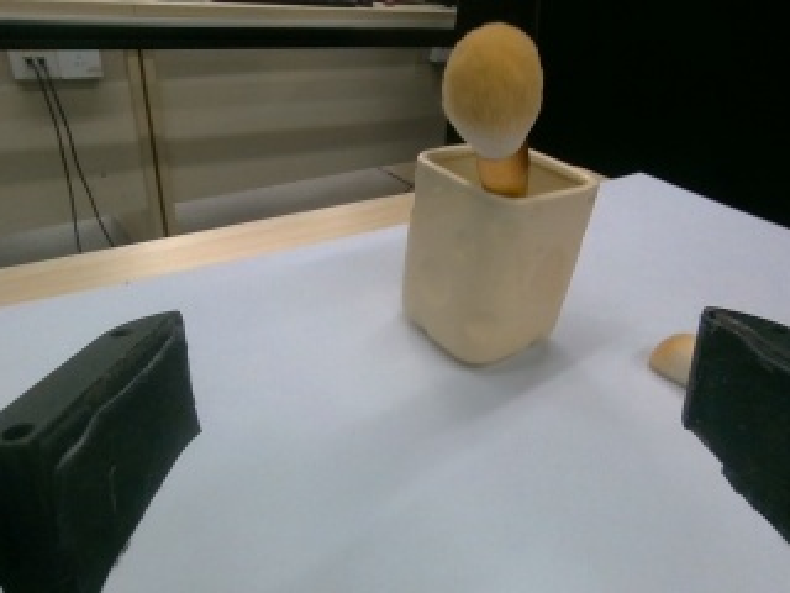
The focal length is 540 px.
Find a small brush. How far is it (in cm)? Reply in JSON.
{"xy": [492, 75], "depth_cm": 20.9}
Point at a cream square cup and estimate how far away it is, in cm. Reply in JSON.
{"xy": [492, 243], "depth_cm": 27.0}
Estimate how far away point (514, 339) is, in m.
0.315
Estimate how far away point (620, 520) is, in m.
0.237
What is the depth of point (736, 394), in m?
0.082
